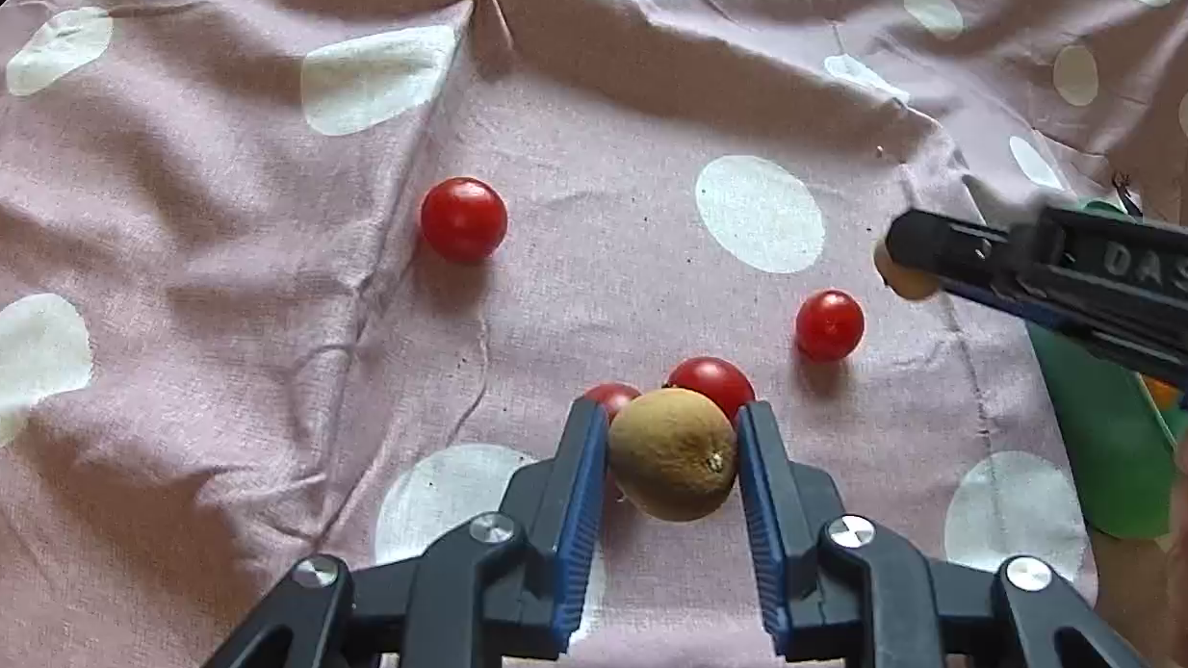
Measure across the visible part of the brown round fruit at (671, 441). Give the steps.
Actual size ≈ 2.6 cm
Edges: (671, 388), (671, 520)
Apparent size = 520 − 388 = 132 px
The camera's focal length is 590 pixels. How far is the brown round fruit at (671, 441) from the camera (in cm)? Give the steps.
Depth = focal length × actual size ÷ apparent size = 590 × 2.6 ÷ 132 = 11.6 cm
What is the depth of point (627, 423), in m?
0.11
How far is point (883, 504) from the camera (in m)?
0.20
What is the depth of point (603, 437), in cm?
11.3
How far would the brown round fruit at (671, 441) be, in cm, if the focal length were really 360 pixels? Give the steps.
Depth = focal length × actual size ÷ apparent size = 360 × 2.6 ÷ 132 = 7.1 cm
